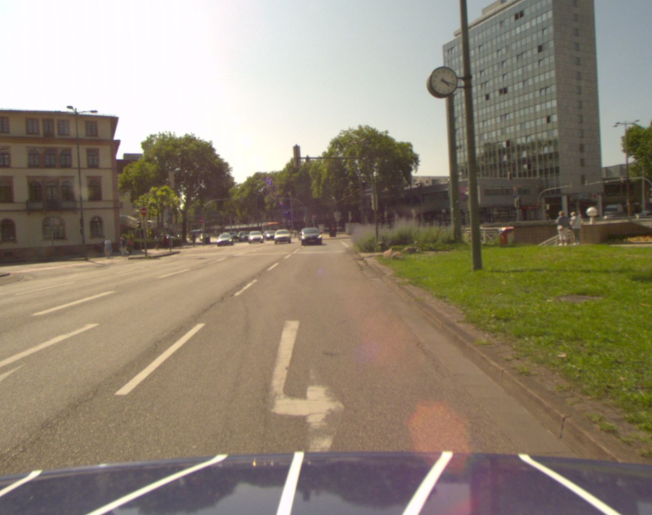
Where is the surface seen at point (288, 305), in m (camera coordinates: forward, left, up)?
(9.29, 0.81, -1.00)

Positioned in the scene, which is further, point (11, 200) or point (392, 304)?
point (11, 200)

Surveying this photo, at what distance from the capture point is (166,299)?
10497mm

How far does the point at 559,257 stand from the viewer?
1244 centimetres

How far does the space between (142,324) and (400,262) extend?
996cm

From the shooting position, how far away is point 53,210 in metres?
46.3

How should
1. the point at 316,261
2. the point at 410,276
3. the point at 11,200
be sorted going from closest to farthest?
the point at 410,276
the point at 316,261
the point at 11,200

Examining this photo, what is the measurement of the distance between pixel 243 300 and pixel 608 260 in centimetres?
865

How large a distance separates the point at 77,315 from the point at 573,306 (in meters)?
9.03

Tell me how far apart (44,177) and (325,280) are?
46.2 metres

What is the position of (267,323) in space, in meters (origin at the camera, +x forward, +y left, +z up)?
(7.69, 1.06, -1.14)

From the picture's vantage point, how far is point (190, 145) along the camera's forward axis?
7369 centimetres

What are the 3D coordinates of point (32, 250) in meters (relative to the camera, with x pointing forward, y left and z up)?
(45.48, 31.82, 0.83)

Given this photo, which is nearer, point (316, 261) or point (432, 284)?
point (432, 284)

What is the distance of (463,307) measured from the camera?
7588mm

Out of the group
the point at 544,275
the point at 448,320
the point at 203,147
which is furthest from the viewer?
the point at 203,147

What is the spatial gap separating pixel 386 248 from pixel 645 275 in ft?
45.1

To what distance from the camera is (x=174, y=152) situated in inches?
2766

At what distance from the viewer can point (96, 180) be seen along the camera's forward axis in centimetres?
4842

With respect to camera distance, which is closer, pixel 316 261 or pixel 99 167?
pixel 316 261

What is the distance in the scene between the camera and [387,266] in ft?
50.5

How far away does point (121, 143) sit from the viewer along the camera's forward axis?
164 ft

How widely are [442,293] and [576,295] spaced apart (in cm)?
230
